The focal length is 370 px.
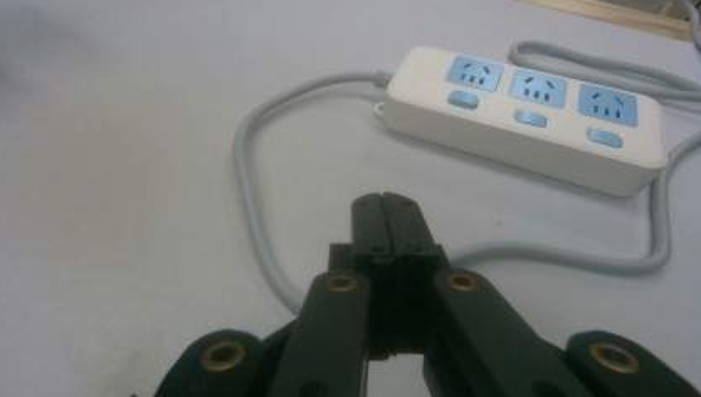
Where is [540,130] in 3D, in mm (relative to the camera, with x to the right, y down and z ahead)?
(112, -40, 216)

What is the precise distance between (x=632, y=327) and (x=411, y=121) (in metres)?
0.162

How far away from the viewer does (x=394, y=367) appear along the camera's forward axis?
0.165m

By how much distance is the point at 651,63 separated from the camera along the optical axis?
306 millimetres

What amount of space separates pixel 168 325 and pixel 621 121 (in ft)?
0.907

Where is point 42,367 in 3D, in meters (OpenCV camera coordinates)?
(-0.140, 0.077, 0.165)

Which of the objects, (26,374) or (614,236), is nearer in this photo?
(26,374)

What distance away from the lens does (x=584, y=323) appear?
17.6cm

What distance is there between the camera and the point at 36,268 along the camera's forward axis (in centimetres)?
19.4

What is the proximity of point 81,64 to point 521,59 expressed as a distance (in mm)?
374

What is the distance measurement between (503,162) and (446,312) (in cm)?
19.3

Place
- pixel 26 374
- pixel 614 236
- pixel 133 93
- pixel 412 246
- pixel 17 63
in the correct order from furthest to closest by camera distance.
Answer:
1. pixel 17 63
2. pixel 133 93
3. pixel 614 236
4. pixel 26 374
5. pixel 412 246

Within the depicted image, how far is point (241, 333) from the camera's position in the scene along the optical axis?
6.1 cm

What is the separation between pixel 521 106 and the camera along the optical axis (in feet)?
0.748

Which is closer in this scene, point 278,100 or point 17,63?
point 278,100

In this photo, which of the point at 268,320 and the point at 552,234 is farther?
the point at 552,234

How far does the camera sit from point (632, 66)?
0.288 m

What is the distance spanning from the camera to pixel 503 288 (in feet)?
0.615

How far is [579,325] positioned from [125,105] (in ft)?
1.082

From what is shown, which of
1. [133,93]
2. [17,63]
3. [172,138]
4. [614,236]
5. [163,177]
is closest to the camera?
[614,236]

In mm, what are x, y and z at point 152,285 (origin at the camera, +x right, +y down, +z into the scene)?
(-103, 45, 189)

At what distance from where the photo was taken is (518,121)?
22.0 cm

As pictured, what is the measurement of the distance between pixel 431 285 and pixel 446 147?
18.9 cm
